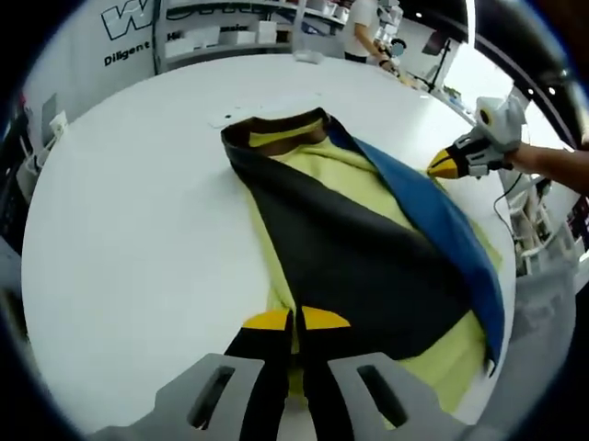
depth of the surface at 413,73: 129.1 cm
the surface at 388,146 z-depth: 29.3 cm
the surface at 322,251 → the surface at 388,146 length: 25.1 cm
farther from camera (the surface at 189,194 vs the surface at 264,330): the surface at 189,194
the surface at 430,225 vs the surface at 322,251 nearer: the surface at 322,251
